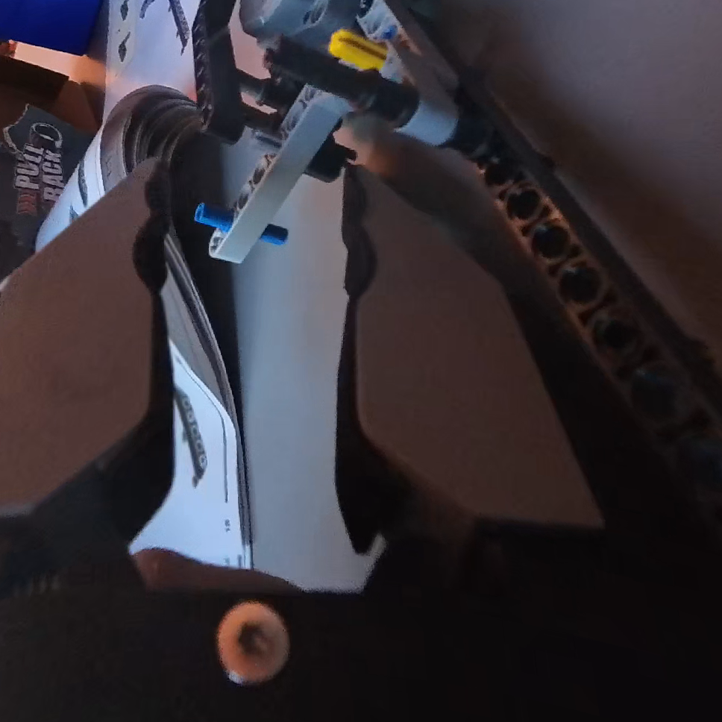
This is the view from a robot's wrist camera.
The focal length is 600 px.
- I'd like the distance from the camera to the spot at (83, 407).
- roughly 73 mm
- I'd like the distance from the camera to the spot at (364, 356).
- roughly 85 mm
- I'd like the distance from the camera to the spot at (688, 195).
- roughly 98 mm
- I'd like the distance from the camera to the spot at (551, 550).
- roughly 71 mm
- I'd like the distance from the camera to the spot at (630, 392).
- roughly 88 mm
